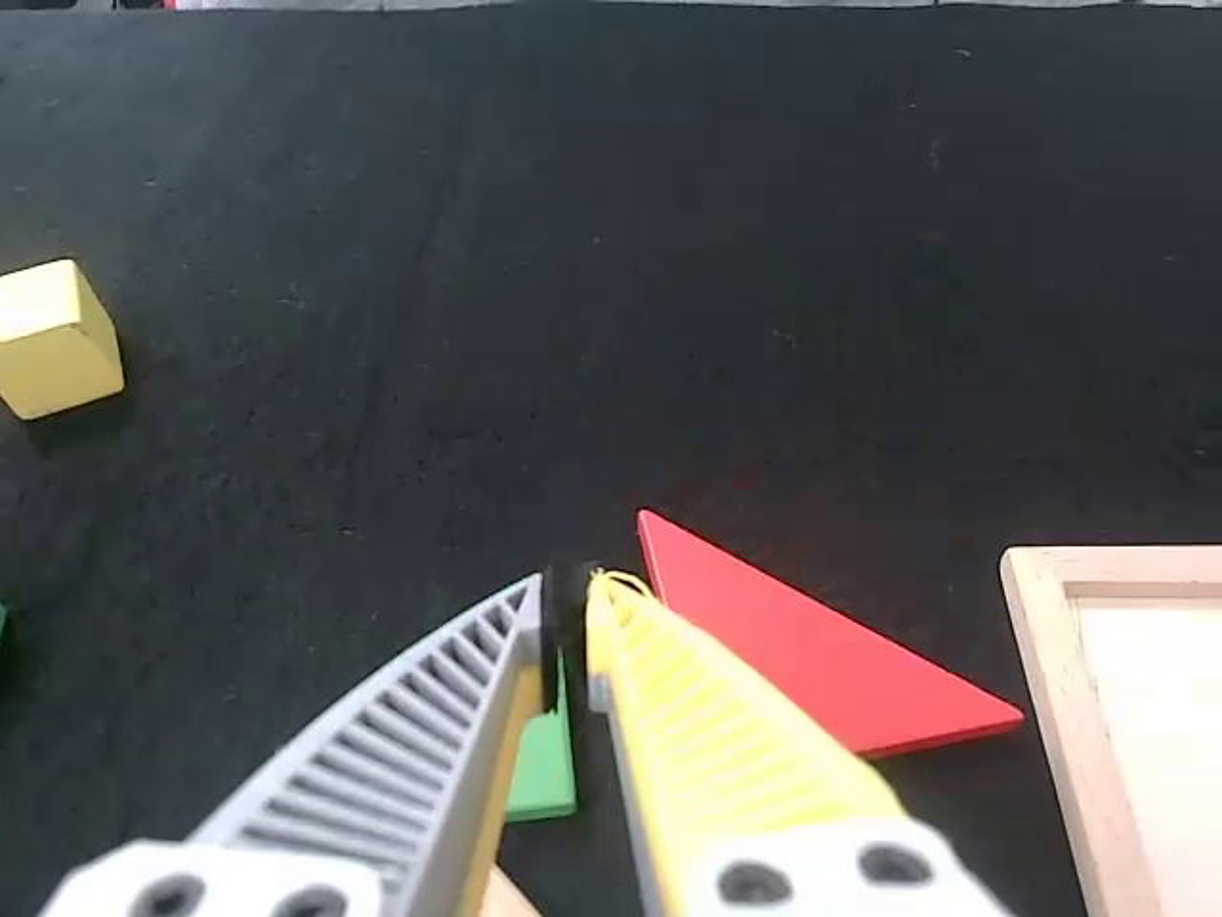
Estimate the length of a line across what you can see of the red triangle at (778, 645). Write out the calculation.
Real size: about 7.1 cm
Opposite edges: (648, 575), (956, 740)
Size in the image = sqrt((956 - 648)^2 + (740 - 575)^2) = 349 px
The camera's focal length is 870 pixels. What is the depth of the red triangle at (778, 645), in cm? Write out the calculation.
Distance = focal length * real size / size in the image = 870 * 7.1 / 349 = 17.7 cm
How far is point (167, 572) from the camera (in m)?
0.21
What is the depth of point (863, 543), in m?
0.21
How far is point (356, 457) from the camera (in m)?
0.23
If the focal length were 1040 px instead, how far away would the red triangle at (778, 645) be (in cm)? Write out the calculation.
Distance = focal length * real size / size in the image = 1040 * 7.1 / 349 = 21.2 cm
